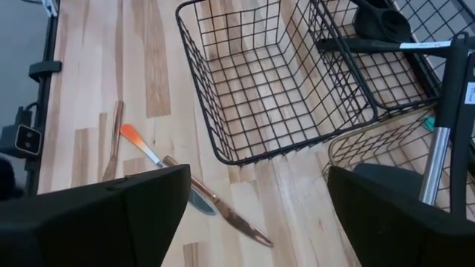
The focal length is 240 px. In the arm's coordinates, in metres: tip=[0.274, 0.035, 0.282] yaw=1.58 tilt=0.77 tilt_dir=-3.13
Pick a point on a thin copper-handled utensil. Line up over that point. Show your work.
Thin copper-handled utensil: at (236, 221)
Spot straight below the gripper: (244, 220)
Error right in the picture ≈ -0.013 m
Error up in the picture ≈ -0.001 m
Picture right, in the arm's axes = (cos(yaw), sin(yaw)) = (cos(1.58), sin(1.58)) = (-0.009, 1.000)
Picture up, in the arm's axes = (-sin(yaw), cos(yaw)) = (-1.000, -0.009)
Move = error right × picture right + error up × picture up = -0.013 × (-0.009, 1.000) + (-0.001) × (-1.000, -0.009) = (0.001, -0.013) m
Goal = tip + move = (0.274, 0.035) + (0.001, -0.013) = (0.275, 0.022) m
Distance to move = √(0.001² + (-0.013)²) = 0.013 m
Already lined up (within 0.02 m)? 0.013 < 0.02, so yes
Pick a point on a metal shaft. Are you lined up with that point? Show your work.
Metal shaft: at (438, 151)
Spot straight below the gripper: (244, 220)
Error right in the picture ≈ 0.255 m
Error up in the picture ≈ 0.080 m
Picture right, in the arm's axes = (cos(yaw), sin(yaw)) = (cos(1.58), sin(1.58)) = (-0.009, 1.000)
Picture up, in the arm's axes = (-sin(yaw), cos(yaw)) = (-1.000, -0.009)
Move = error right × picture right + error up × picture up = 0.255 × (-0.009, 1.000) + 0.080 × (-1.000, -0.009) = (-0.082, 0.254) m
Goal = tip + move = (0.274, 0.035) + (-0.082, 0.254) = (0.192, 0.289) m
Distance to move = √((-0.082)² + 0.254²) = 0.267 m
Lined up (within 0.02 m)? 0.267 ≥ 0.02, so no
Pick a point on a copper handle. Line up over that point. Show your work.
Copper handle: at (168, 160)
Spot straight below the gripper: (244, 220)
Error right in the picture ≈ -0.130 m
Error up in the picture ≈ 0.098 m
Picture right, in the arm's axes = (cos(yaw), sin(yaw)) = (cos(1.58), sin(1.58)) = (-0.009, 1.000)
Picture up, in the arm's axes = (-sin(yaw), cos(yaw)) = (-1.000, -0.009)
Move = error right × picture right + error up × picture up = -0.130 × (-0.009, 1.000) + 0.098 × (-1.000, -0.009) = (-0.097, -0.131) m
Goal = tip + move = (0.274, 0.035) + (-0.097, -0.131) = (0.177, -0.096) m
Distance to move = √((-0.097)² + (-0.131)²) = 0.163 m
Already lined up (within 0.02 m)? 0.163 ≥ 0.02, so no
